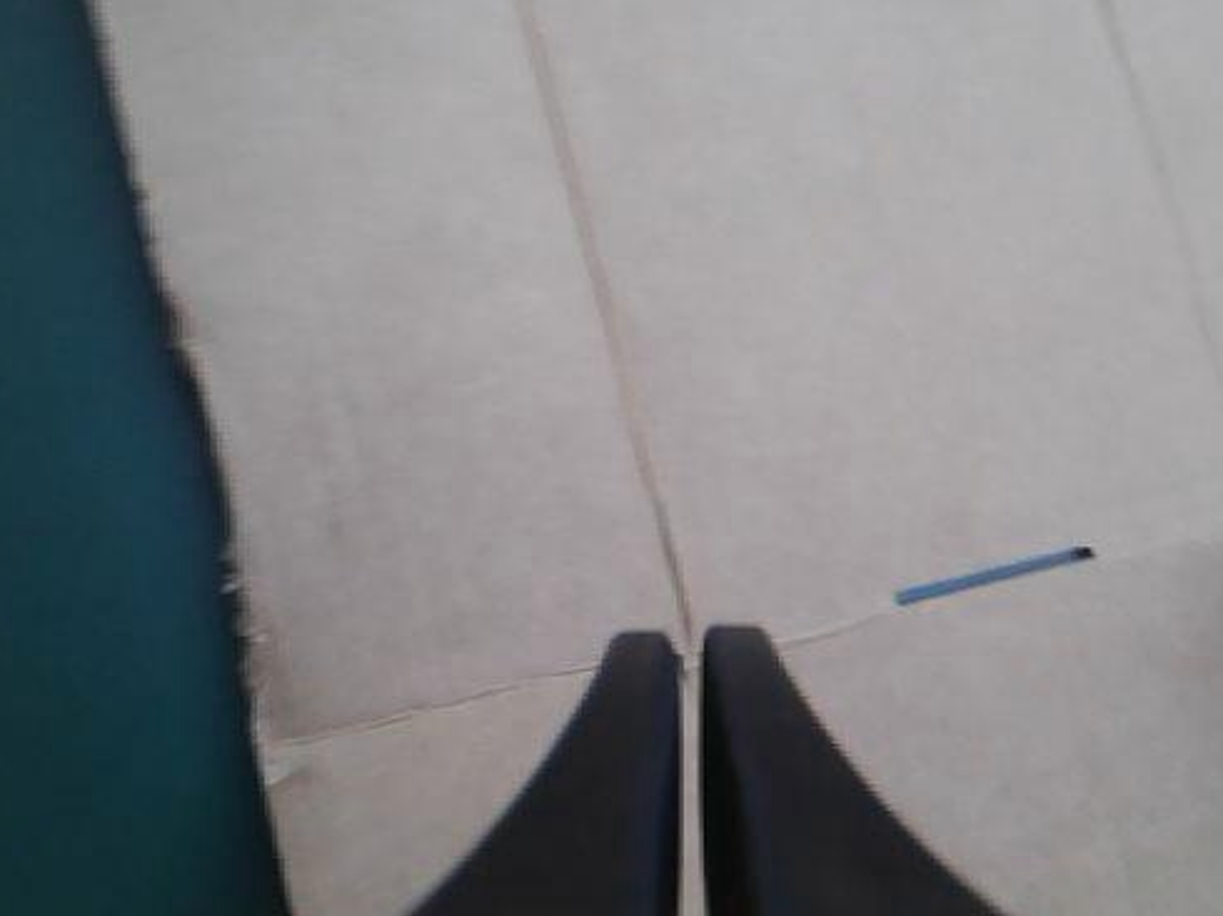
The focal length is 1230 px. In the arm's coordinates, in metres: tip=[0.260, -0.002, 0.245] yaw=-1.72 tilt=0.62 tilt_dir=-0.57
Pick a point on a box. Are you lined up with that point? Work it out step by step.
Box: at (892, 235)
Spot straight below the gripper: (479, 677)
Error right in the picture: about 0.112 m
Error up in the picture: about 0.114 m
Picture right, in the arm's axes = (cos(yaw), sin(yaw)) = (cos(-1.72), sin(-1.72)) = (-0.149, -0.989)
Picture up, in the arm's axes = (-sin(yaw), cos(yaw)) = (0.989, -0.149)
Move = error right * picture right + error up * picture up = 0.112 * (-0.149, -0.989) + 0.114 * (0.989, -0.149) = (0.096, -0.128) m
New position = tip + move = (0.260, -0.002) + (0.096, -0.128) = (0.356, -0.130) m
Distance to move = sqrt(0.096^2 + (-0.128)^2) = 0.160 m
Lined up (within 0.02 m)? 0.160 >= 0.02, so no
